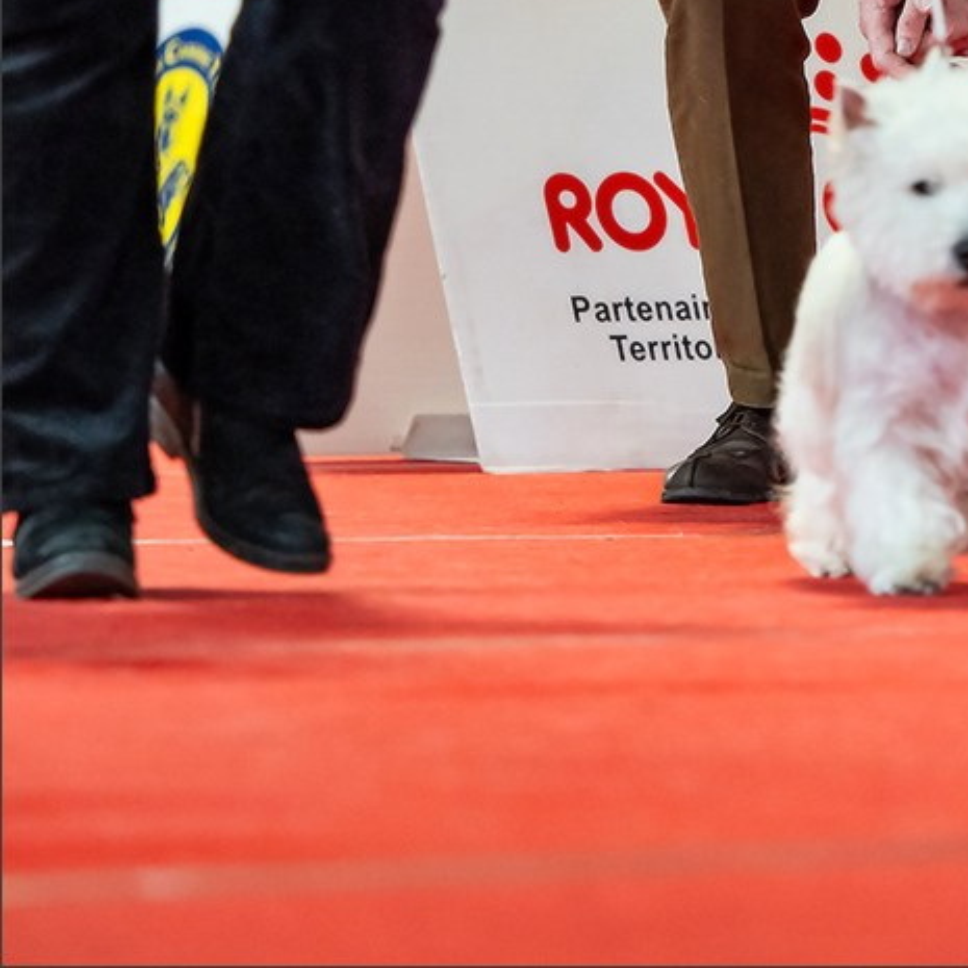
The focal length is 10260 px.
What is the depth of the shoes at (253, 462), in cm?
745.0
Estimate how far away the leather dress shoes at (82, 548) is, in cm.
737.3
